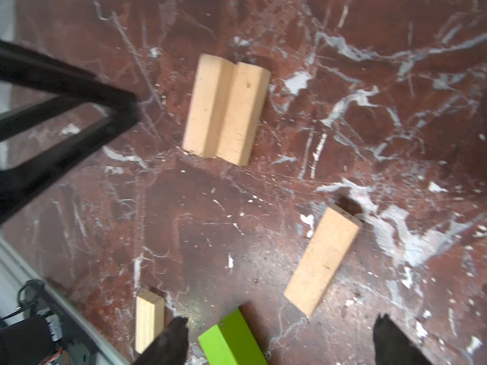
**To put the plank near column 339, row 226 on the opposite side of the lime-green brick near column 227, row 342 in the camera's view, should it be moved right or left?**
left

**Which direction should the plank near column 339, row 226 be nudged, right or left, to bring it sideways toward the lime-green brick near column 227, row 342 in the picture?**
left

